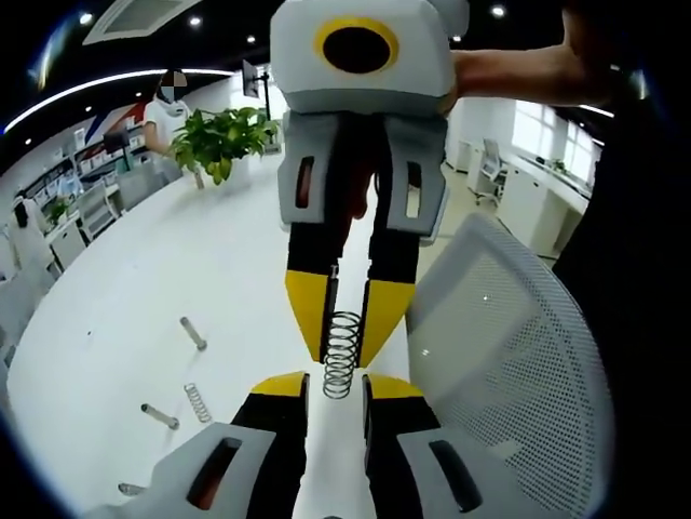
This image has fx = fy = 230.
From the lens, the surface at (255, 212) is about 573 millimetres away.
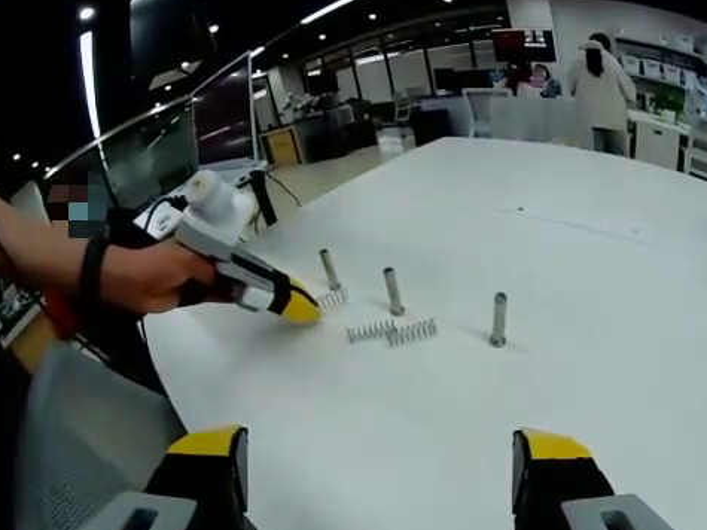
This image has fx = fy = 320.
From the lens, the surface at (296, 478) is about 208 millimetres away.
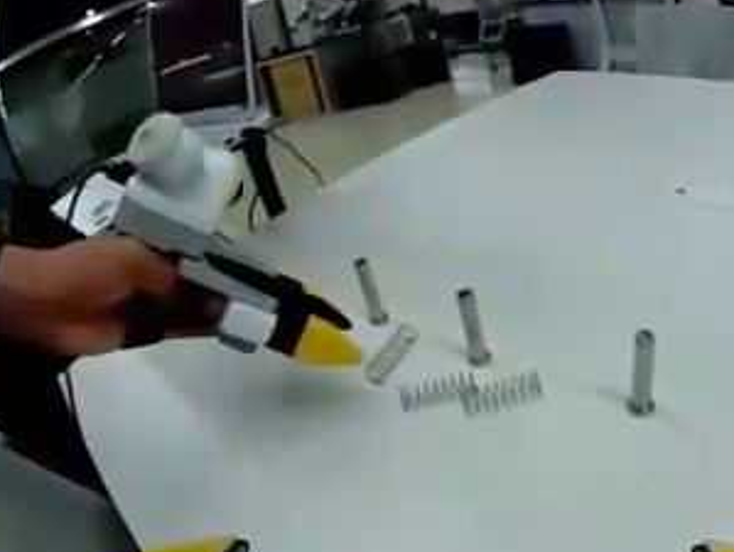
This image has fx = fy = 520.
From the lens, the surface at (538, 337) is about 357 millimetres away.
